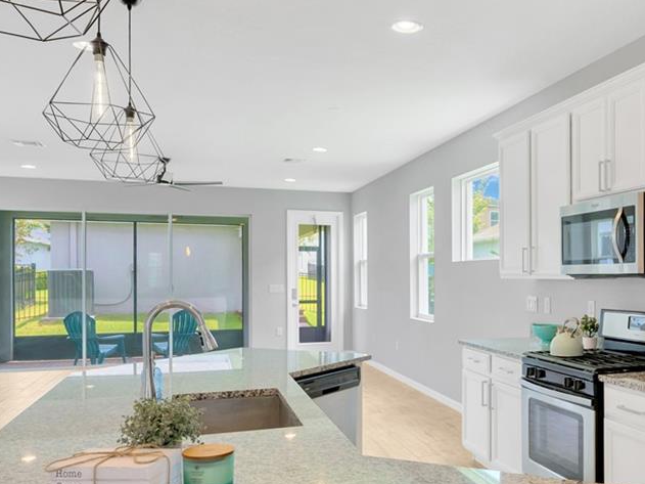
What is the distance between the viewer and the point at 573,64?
423cm

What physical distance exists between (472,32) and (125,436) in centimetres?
286

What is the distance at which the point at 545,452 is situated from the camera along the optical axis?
3.28 m

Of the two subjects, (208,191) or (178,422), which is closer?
(178,422)

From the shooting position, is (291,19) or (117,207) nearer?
(291,19)

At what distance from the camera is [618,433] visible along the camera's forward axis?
2.74m

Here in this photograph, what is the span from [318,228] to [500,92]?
619 cm

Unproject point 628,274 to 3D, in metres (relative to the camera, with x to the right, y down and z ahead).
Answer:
(1.49, 0.16, 3.17)

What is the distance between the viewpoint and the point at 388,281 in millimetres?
8761

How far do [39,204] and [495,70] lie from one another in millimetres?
7467

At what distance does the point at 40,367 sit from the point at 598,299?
8303 millimetres

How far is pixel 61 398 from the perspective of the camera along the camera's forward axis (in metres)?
2.63

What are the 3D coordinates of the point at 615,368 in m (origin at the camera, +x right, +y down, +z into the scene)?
(1.33, 0.57, 2.95)

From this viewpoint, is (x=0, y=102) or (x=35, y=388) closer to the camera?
(x=0, y=102)

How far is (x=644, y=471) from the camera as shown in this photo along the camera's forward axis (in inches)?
101

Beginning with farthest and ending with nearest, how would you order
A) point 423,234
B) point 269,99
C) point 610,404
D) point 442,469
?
point 423,234 → point 269,99 → point 610,404 → point 442,469

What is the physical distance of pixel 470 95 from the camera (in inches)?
197

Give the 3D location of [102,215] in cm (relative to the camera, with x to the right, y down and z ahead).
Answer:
(-283, -33, 1033)

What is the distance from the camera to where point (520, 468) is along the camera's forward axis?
12.0ft

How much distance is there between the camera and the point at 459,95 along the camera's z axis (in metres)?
5.02

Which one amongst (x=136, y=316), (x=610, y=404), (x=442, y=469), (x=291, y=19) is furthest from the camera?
(x=136, y=316)

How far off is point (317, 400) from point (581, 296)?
2.09 m

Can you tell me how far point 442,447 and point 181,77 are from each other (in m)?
3.15
